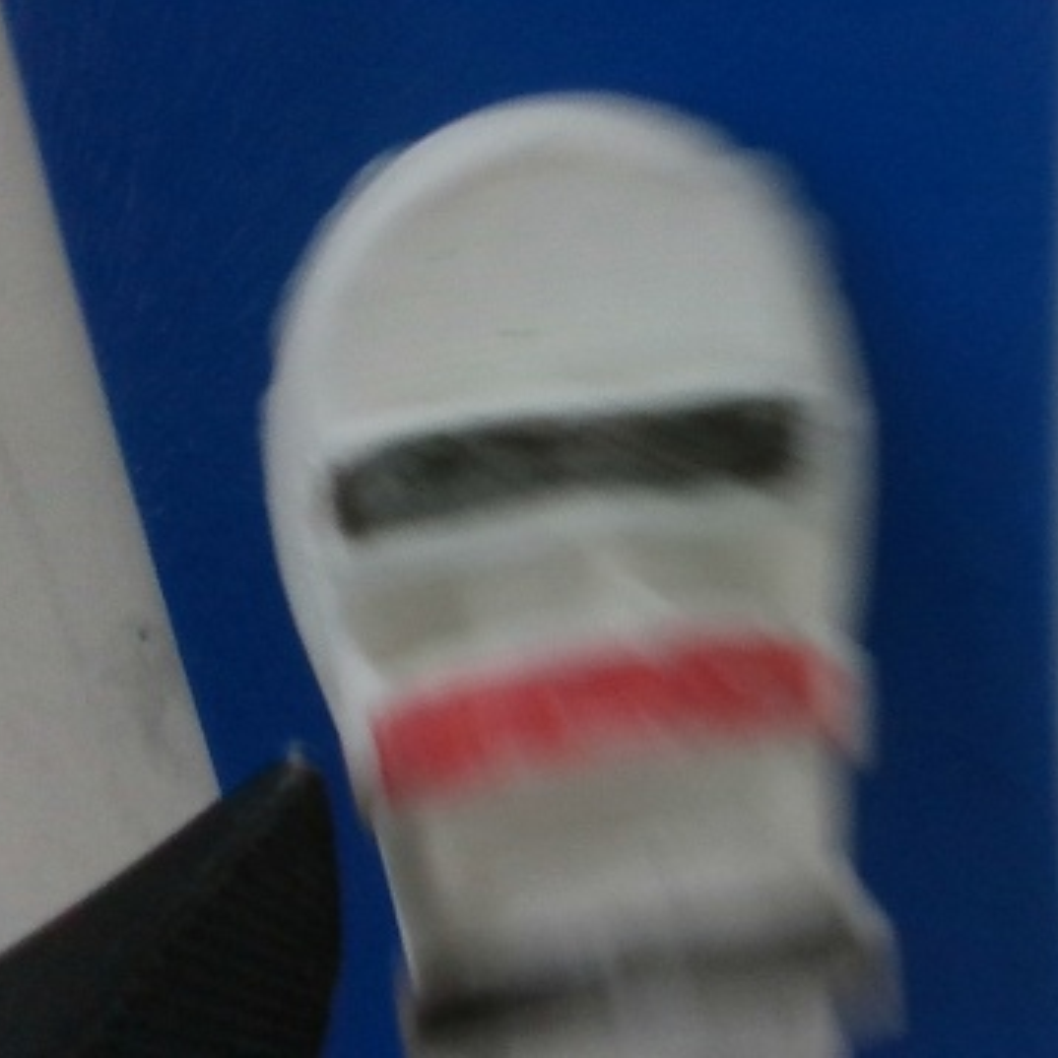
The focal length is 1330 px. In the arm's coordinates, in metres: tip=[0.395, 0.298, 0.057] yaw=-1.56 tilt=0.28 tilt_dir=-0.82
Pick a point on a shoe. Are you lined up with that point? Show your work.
Shoe: at (574, 557)
Where the gripper would land: (683, 825)
Offset right in the picture: about -0.010 m
Offset up in the picture: about 0.026 m
Picture right, in the arm's axes = (cos(yaw), sin(yaw)) = (cos(-1.56), sin(-1.56)) = (0.011, -1.000)
Picture up, in the arm's axes = (-sin(yaw), cos(yaw)) = (1.000, 0.011)
Move = offset right * picture right + offset up * picture up = -0.010 * (0.011, -1.000) + 0.026 * (1.000, 0.011) = (0.026, 0.010) m
New position = tip + move = (0.395, 0.298) + (0.026, 0.010) = (0.421, 0.308) m
Distance to move = sqrt(0.026^2 + 0.010^2) = 0.028 m
Lined up (within 0.02 m)? 0.028 >= 0.02, so no
